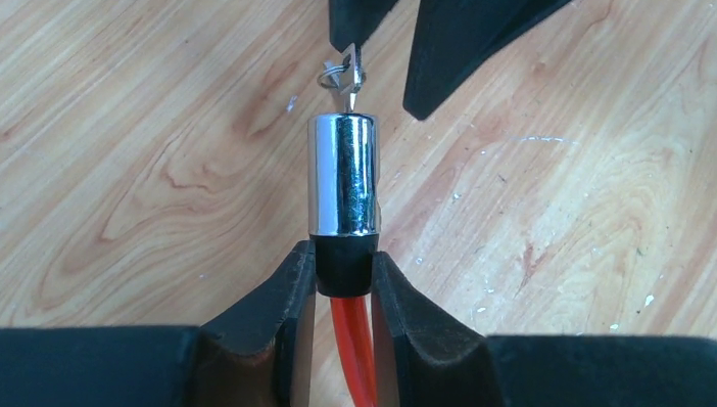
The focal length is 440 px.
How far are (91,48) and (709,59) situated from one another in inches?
14.11

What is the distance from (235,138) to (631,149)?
222mm

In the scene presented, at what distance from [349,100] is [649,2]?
244 mm

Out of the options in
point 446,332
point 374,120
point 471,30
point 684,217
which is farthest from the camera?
point 684,217

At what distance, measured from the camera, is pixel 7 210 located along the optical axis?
19.6 centimetres

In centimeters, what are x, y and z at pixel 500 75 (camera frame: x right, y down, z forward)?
(8.1, -7.3, 25.1)

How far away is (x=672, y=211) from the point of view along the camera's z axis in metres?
0.25

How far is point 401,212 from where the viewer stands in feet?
0.75

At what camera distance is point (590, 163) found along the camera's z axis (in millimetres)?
251

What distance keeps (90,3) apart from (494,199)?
23.3 cm

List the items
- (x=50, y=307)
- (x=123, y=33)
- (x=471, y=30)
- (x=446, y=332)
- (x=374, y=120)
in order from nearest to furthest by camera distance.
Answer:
1. (x=446, y=332)
2. (x=471, y=30)
3. (x=374, y=120)
4. (x=50, y=307)
5. (x=123, y=33)

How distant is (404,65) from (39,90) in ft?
0.61

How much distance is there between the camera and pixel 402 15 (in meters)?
0.25

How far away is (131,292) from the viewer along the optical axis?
0.654ft

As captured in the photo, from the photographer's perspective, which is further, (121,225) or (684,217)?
(684,217)

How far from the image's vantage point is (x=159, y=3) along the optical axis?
0.23 m

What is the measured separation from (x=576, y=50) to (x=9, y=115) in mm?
305

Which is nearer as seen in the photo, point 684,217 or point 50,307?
point 50,307

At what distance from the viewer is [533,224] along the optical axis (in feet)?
0.78

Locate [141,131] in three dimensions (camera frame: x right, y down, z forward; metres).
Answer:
(-0.107, -0.035, 0.213)

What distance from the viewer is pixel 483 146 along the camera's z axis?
0.792ft

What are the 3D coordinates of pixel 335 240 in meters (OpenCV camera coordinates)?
(-0.007, 0.012, 0.140)
